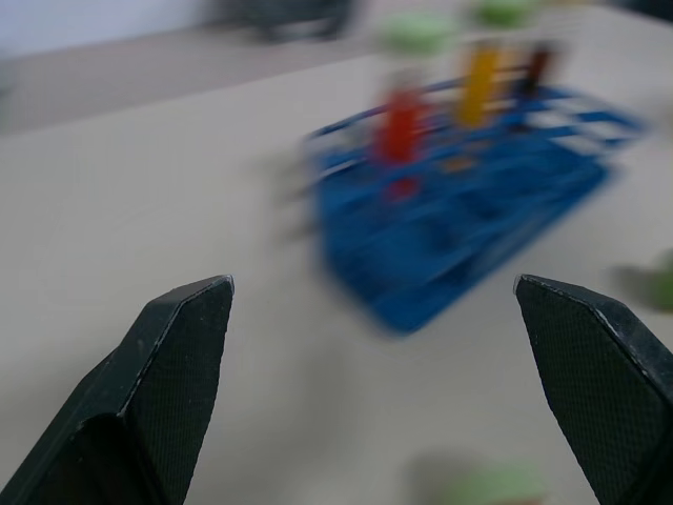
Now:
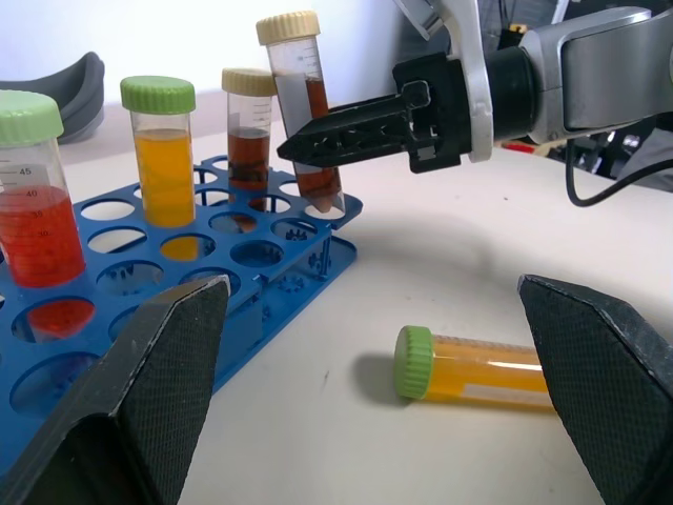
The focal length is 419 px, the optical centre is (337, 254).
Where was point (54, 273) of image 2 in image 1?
[387, 163]
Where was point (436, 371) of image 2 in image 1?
out of view
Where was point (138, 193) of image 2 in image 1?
hidden
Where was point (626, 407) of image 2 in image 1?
on the gripper
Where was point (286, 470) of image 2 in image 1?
hidden
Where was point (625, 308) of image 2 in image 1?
on the gripper
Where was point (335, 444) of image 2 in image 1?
hidden
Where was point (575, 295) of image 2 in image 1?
on the gripper
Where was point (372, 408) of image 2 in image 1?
hidden
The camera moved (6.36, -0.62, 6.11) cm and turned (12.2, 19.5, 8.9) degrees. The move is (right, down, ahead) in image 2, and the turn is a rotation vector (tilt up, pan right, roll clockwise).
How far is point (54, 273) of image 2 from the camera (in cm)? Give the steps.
Same point in image 1: (387, 163)
Lens distortion: small
Corrected for the turn = (387, 163) rotated by (-12.2, -19.5, -8.9) degrees = (235, 258)
Parallax in x = 235 - 54 = 181 px
Pixels from centre = 235 - 337 = -102 px
Depth = (focal length * move right - pixels from centre * move ahead) / parallax = (419 * 6.36 - (-102) * 6.11) / 181 = (2664.84 - (-623.22)) / 181 = 3288.06 / 181 = 18.2 cm
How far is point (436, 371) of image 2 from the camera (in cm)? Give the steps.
Same point in image 1: out of view, so can't triangulate
Depth: about 19.1 cm
